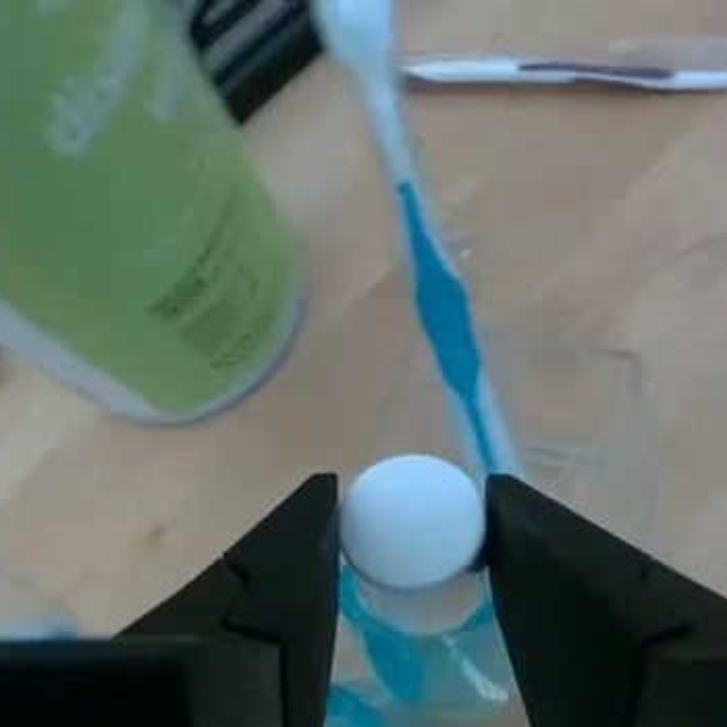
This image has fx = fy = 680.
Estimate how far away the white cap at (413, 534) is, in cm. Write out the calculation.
Physical span ≈ 1.9 cm
Edges: (413, 455), (413, 588)
Apparent span = 588 - 455 = 133 px
Depth = focal length · physical span / apparent span = 680 · 1.9 / 133 = 9.7 cm
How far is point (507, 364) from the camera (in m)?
0.243
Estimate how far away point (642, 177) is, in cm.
25.8
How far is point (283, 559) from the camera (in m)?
0.075
